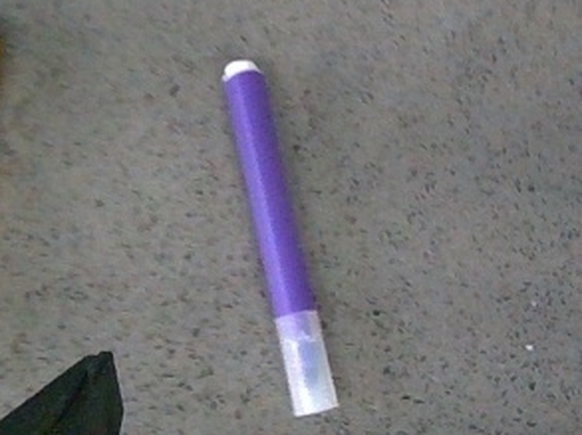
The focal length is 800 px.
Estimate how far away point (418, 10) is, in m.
0.327
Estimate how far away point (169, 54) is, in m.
0.301
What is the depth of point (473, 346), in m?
0.293
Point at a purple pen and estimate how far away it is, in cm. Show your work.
Position in the image: (291, 296)
Edges: (240, 60), (316, 412)
Span in the image = √((316 − 240)² + (412 − 60)²) = 360 px
Real span ≈ 12.9 cm
Depth = focal length × real span / span in the image = 800 × 12.9 / 360 = 28.7 cm
